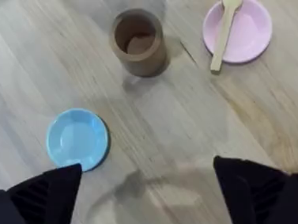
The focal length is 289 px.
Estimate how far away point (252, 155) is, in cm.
33.7
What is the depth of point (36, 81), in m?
0.379
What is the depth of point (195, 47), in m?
0.354
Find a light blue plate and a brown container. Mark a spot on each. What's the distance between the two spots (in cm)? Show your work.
Light blue plate: pixel (77, 139), depth ≈ 36.3 cm
Brown container: pixel (138, 41), depth ≈ 35.9 cm
Difference in the image plane ≈ 14.4 cm
Depth difference = 36.3 - 35.9 = 0.4 cm
Distance = sqrt(difference in the image plane^2 + depth difference^2) = sqrt(14.4^2 + 0.4^2) = 14.4 cm
